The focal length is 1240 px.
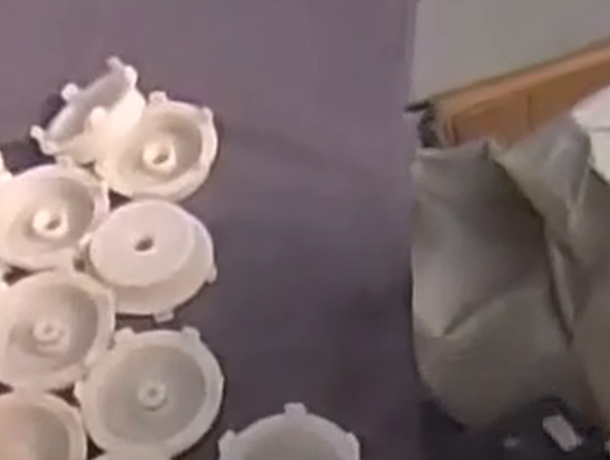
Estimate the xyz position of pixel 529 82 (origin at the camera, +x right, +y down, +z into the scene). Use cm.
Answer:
(18.2, -11.9, 99.8)

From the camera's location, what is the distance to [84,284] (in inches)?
20.69

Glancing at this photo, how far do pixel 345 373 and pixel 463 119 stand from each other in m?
0.506

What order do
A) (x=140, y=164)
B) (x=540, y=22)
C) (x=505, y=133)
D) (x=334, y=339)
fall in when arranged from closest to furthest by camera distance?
1. (x=334, y=339)
2. (x=140, y=164)
3. (x=505, y=133)
4. (x=540, y=22)

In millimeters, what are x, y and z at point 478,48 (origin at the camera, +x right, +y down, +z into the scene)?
(241, -252, 1705)

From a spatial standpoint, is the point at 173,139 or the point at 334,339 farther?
the point at 173,139

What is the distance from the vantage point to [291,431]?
18.76 inches

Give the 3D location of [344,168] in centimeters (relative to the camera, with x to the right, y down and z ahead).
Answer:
(1.8, -2.9, 57.7)

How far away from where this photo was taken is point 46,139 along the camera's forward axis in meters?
0.570

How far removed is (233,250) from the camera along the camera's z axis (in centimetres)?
54.7

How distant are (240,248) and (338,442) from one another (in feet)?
0.377

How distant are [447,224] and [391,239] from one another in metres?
0.201

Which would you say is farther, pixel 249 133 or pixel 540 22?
pixel 540 22

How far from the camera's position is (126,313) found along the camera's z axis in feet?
1.718

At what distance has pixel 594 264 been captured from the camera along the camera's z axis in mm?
650

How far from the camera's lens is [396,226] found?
0.562m

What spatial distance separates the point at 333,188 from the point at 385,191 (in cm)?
2.4

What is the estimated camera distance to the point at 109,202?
1.811ft

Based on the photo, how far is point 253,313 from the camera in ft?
1.735

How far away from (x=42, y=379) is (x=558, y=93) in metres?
0.610

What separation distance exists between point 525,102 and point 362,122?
42.4cm

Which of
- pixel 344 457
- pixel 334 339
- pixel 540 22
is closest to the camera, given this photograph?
pixel 344 457

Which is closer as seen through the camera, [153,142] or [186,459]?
[186,459]
